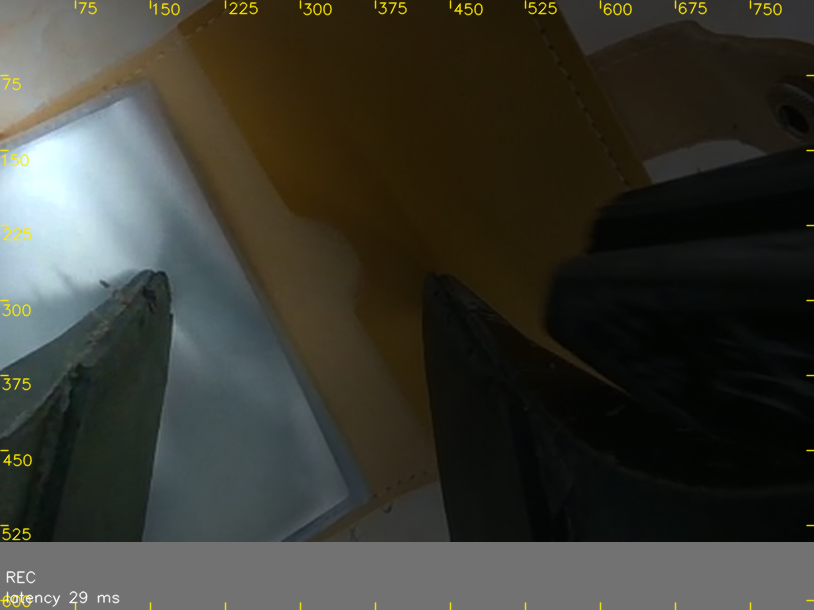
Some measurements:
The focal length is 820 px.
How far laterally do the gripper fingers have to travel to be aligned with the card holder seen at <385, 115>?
16 millimetres to the right
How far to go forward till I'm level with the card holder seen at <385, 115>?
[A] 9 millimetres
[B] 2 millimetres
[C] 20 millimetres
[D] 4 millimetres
C
